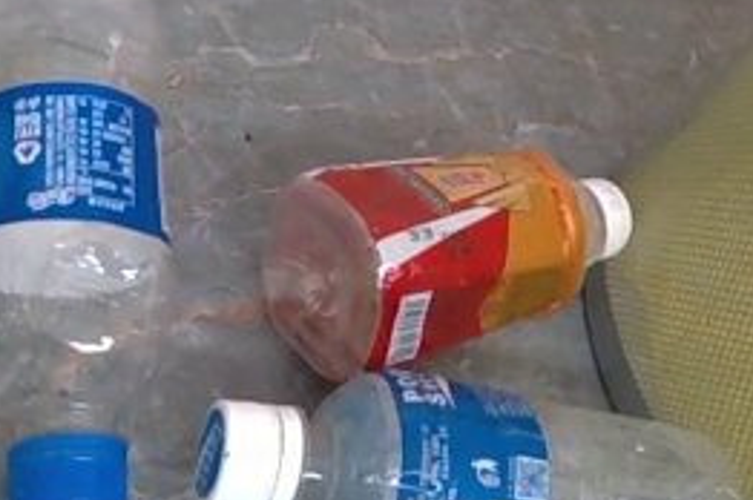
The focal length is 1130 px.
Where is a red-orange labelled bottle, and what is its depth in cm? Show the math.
Position in the image: (435, 260)
Edge pixels: (427, 158), (466, 343)
Apparent span = √((466 − 427)² + (343 − 158)²) = 189 px
Physical span ≈ 5.9 cm
Depth = focal length × physical span ÷ apparent span = 1130 × 5.9 ÷ 189 = 35.3 cm
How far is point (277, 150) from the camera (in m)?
0.404
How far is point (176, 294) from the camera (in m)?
0.359
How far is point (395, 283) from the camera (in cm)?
32.2
